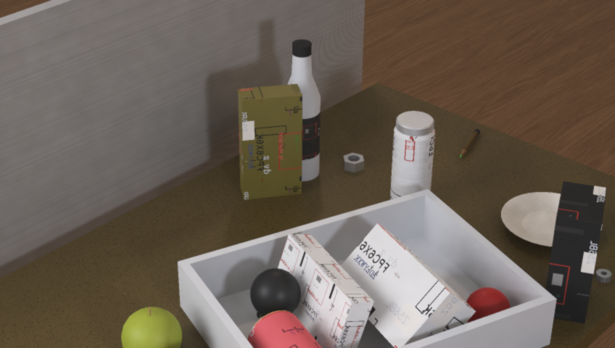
Let me know the depth of the spot at column 402, row 41. In feet, please. Number only.
12.8
Report the depth value at the box seen at column 575, row 249. In feet, please. Number only.
4.9
Depth reading at the spot at column 262, row 267 in feet? Number only.
5.2
what's the real distance the spot at column 515, row 227 to the box seen at column 575, row 249
In feet, please. Number only.
0.8
What's the distance from my viewpoint to the spot at column 392, row 111 in feet? Number only.
6.8
Which is closer: the spot at column 355, row 88, the spot at column 515, row 227?
spot at column 515, row 227
